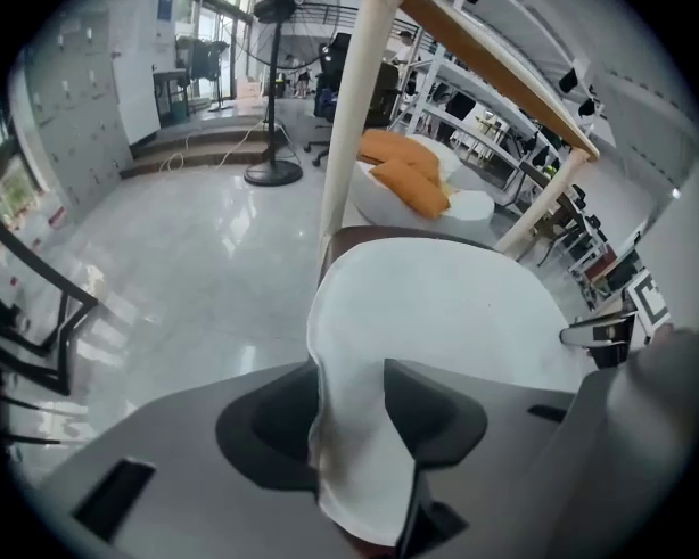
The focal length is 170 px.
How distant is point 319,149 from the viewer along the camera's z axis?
1.435m

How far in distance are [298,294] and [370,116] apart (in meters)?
1.429

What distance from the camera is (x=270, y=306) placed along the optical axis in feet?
1.899

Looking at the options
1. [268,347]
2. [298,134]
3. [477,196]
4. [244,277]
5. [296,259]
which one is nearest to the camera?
[268,347]

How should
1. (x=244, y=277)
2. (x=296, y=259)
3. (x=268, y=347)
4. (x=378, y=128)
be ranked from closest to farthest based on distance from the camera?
1. (x=268, y=347)
2. (x=244, y=277)
3. (x=296, y=259)
4. (x=378, y=128)

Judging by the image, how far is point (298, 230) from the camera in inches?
31.60

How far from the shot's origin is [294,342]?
0.532 m

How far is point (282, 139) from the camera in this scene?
53.91 inches

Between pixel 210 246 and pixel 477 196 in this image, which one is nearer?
pixel 210 246

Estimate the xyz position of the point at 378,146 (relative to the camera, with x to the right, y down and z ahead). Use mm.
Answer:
(160, -732, 793)

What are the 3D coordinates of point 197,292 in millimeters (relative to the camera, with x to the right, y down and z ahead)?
(-587, 54, 541)

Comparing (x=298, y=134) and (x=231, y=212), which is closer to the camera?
(x=231, y=212)

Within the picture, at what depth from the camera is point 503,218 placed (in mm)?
1702

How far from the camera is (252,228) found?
75.8 cm

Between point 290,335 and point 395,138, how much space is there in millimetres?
1192

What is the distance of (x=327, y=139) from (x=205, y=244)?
152.1 cm

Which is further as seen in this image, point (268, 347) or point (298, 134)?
point (298, 134)

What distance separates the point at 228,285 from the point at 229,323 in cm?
15.8

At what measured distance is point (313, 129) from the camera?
1.367m

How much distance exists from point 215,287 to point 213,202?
2.044ft

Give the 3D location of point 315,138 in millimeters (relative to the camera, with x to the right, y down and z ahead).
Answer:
(-344, -1431, 1426)

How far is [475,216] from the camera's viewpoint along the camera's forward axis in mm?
727

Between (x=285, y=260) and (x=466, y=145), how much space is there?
6066 millimetres
